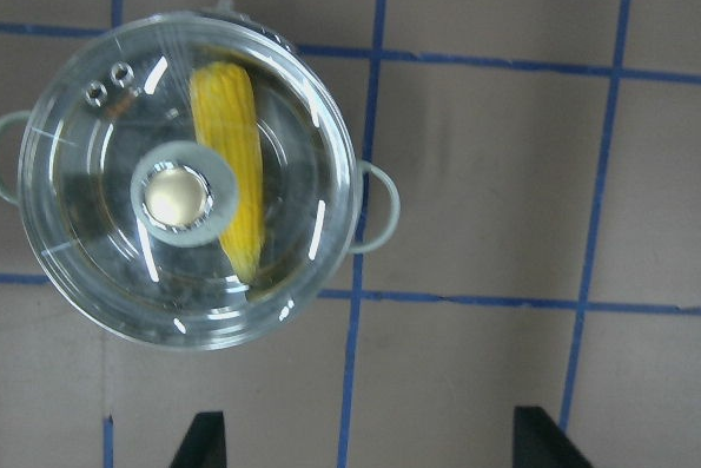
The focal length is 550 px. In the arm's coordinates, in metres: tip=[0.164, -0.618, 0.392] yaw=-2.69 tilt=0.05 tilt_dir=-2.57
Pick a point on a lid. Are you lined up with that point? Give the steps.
Lid: pixel (189, 188)
Going straight down, the gripper lands at: (327, 271)
Gap right in the image ≈ -0.087 m
Gap up in the image ≈ 0.066 m
Image right, in the arm's axes = (cos(yaw), sin(yaw)) = (cos(-2.69), sin(-2.69)) = (-0.900, -0.436)
Image up, in the arm's axes = (-sin(yaw), cos(yaw)) = (0.436, -0.900)
Move = gap right × image right + gap up × image up = -0.087 × (-0.900, -0.436) + 0.066 × (0.436, -0.900) = (0.107, -0.021) m
New position = tip + move = (0.164, -0.618) + (0.107, -0.021) = (0.271, -0.639) m
Distance to move = √(0.107² + (-0.021)²) = 0.109 m
Lined up (within 0.02 m)? 0.109 ≥ 0.02, so no
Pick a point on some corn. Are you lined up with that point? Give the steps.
Corn: pixel (223, 105)
Going straight down, the gripper lands at: (327, 271)
Gap right in the image ≈ -0.077 m
Gap up in the image ≈ 0.127 m
Image right, in the arm's axes = (cos(yaw), sin(yaw)) = (cos(-2.69), sin(-2.69)) = (-0.900, -0.436)
Image up, in the arm's axes = (-sin(yaw), cos(yaw)) = (0.436, -0.900)
Move = gap right × image right + gap up × image up = -0.077 × (-0.900, -0.436) + 0.127 × (0.436, -0.900) = (0.125, -0.081) m
New position = tip + move = (0.164, -0.618) + (0.125, -0.081) = (0.289, -0.699) m
Distance to move = √(0.125² + (-0.081)²) = 0.149 m
Lined up (within 0.02 m)? 0.149 ≥ 0.02, so no
